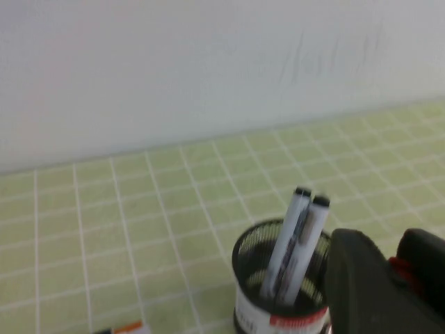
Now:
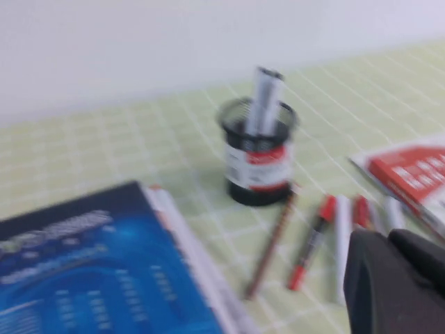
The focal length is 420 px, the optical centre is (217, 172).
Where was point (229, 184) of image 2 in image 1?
[239, 325]
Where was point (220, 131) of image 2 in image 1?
[229, 213]
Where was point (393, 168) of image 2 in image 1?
out of view
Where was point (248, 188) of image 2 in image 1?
out of view
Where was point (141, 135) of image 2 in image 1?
[126, 213]
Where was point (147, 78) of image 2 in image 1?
[139, 121]
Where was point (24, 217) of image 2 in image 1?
out of view
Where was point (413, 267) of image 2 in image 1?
on the gripper
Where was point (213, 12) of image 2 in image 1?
[230, 46]
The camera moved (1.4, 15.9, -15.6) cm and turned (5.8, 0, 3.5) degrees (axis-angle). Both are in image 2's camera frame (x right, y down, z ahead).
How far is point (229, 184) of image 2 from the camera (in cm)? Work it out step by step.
Same point in image 1: (239, 325)
Lens distortion: small
Corrected for the turn = (239, 325) rotated by (-5.8, 0, -3.5) degrees = (251, 373)
Parallax in y = 373 - 184 = 189 px
Pixels from centre = 373 - 172 = 201 px
Depth = (focal length * move down - pixels from centre * move ahead) / parallax = (420 * 15.9 - 201 * (-15.6)) / 189 = (6678 - (-3135.6)) / 189 = 9813.6 / 189 = 51.9 cm
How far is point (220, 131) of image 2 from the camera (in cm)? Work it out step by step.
Same point in image 1: (229, 213)
Lens distortion: small
Corrected for the turn = (229, 213) rotated by (-5.8, 0, -3.5) degrees = (233, 256)
Parallax in y = 256 - 131 = 125 px
Pixels from centre = 256 - 172 = 84 px
Depth = (focal length * move down - pixels from centre * move ahead) / parallax = (420 * 15.9 - 84 * (-15.6)) / 125 = (6678 - (-1310.4)) / 125 = 7988.4 / 125 = 63.9 cm
